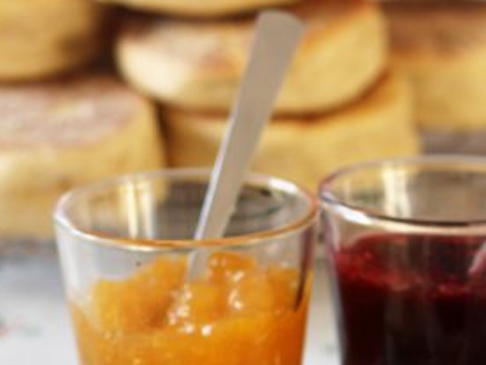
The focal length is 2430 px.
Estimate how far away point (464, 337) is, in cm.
65.0
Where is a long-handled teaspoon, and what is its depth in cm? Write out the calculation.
Location: (248, 123)
Endpoints: (192, 278), (283, 14)
Span in the image = sqrt((283 - 192)**2 + (278 - 14)**2) = 279 px
Physical span ~ 7.8 cm
Depth = focal length * physical span / span in the image = 2430 * 7.8 / 279 = 67.9 cm
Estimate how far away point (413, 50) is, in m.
0.891
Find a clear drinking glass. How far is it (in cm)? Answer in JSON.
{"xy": [188, 322], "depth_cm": 63.2}
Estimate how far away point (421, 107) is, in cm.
88.9
